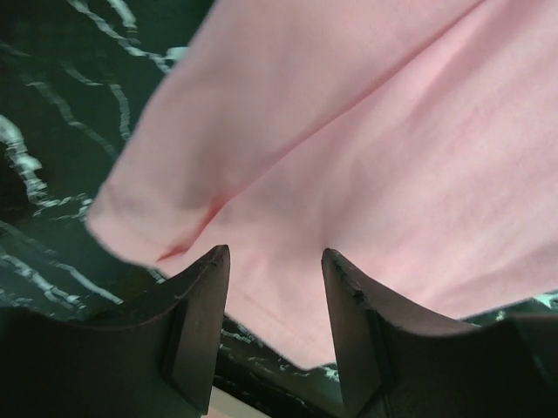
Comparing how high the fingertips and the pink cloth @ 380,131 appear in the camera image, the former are lower.
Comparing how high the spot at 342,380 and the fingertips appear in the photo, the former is lower.
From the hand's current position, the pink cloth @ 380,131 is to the right.
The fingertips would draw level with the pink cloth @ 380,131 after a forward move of 2.5cm.
